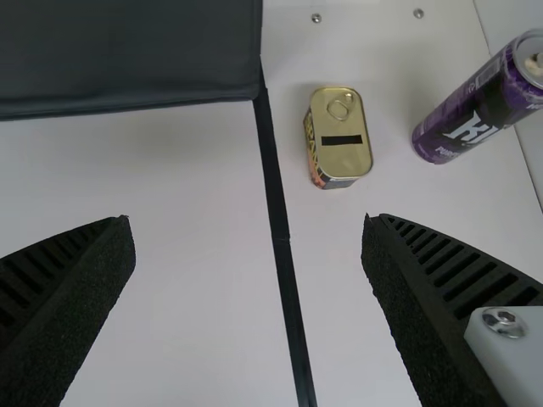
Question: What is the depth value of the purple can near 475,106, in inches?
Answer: Around 11 in.

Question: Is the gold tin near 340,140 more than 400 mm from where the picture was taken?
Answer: Nope

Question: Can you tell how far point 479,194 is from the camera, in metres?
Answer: Roughly 0.39 m.

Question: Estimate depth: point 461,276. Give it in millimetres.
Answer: Looks like 79 mm.

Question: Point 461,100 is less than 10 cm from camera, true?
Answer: Nope

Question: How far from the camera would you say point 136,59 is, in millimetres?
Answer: It's about 305 mm away.

